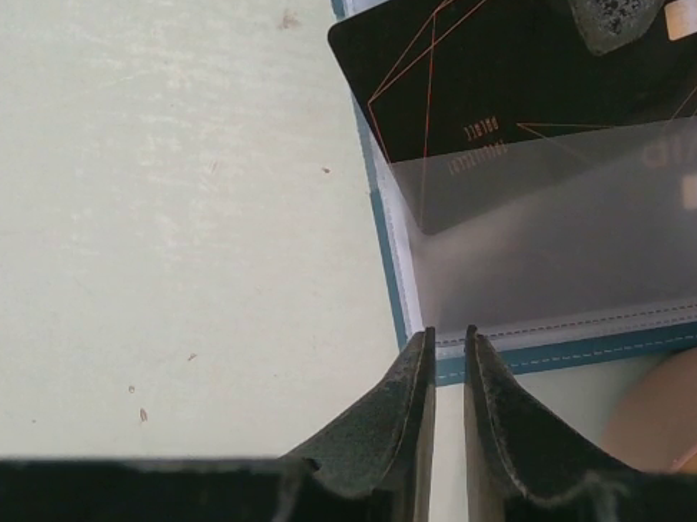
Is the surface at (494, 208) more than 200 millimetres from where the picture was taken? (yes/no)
No.
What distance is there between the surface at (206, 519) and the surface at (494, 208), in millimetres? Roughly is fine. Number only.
124
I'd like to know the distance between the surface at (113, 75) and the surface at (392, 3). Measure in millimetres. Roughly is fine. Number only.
74
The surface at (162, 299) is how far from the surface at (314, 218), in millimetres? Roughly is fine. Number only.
48
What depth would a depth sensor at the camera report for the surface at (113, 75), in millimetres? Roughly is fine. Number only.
161
